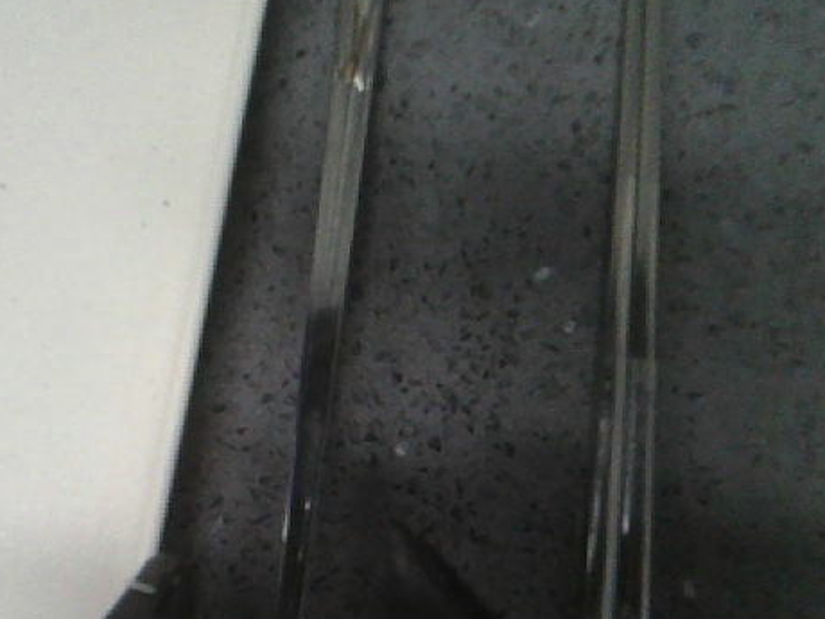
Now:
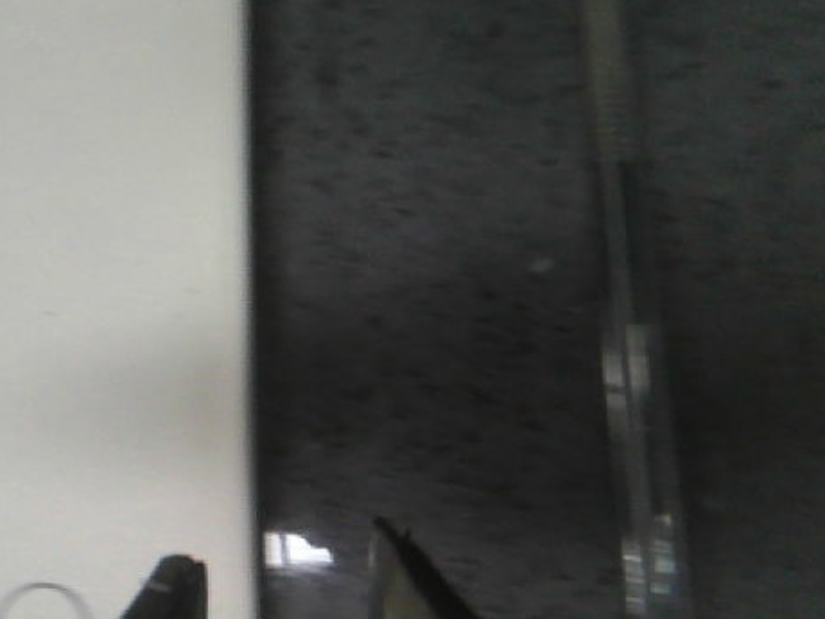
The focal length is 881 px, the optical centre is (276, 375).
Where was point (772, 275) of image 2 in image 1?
[785, 345]
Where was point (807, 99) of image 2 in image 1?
out of view
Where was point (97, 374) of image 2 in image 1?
[42, 272]
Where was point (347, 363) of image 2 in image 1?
[316, 328]
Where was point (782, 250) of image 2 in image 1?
[801, 322]
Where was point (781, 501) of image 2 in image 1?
[751, 594]
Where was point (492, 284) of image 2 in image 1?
[490, 283]
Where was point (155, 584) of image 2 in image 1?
on the gripper
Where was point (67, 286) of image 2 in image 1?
[36, 171]
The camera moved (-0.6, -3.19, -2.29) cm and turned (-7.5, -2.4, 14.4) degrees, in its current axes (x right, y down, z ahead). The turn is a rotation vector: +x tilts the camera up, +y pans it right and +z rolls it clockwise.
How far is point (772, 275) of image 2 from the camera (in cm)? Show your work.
Match in image 1: (785, 345)
Lens distortion: small
With the camera's turn undone = (785, 345) rotated by (7.5, 2.4, -14.4) degrees = (808, 90)
Parallax in y = 90 - 275 = -185 px
Pixels from centre = 90 - 375 = -285 px
Depth = (focal length * move down - pixels from centre * move ahead) / parallax = (881 * (-3.19) - (-285) * (-2.29)) / (-185) = (-2810.39 - 652.65) / (-185) = -3463.04 / (-185) = 18.7 cm
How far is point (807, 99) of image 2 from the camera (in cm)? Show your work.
Match in image 1: out of view, so can't triangulate
Depth ~ 18.5 cm
